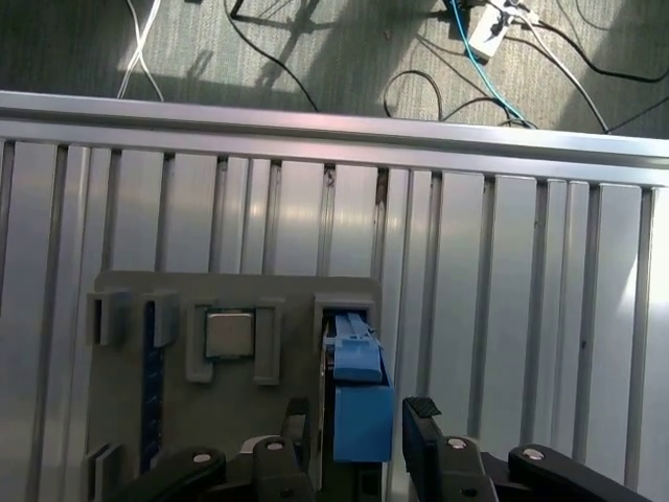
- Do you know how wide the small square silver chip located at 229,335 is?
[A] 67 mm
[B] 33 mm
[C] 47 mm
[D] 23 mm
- B
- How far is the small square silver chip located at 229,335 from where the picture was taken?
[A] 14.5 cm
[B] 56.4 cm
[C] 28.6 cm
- C
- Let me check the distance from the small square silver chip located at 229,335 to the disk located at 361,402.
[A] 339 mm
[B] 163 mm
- B
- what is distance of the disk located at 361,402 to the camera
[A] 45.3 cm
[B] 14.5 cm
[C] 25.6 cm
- B
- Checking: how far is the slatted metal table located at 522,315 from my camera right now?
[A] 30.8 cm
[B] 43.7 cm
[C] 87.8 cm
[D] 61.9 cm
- A
